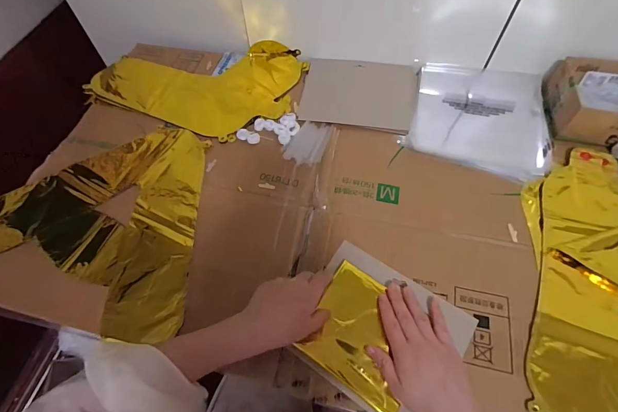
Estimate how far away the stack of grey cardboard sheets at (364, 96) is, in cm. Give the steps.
Opposite edges: (304, 85), (414, 101)
True size ≈ 20.6 cm
Apparent size = sqrt((414 - 304)^2 + (101 - 85)^2) = 111 px
Focal length ≈ 350 px
Depth = focal length * true size / apparent size = 350 * 20.6 / 111 = 65.0 cm
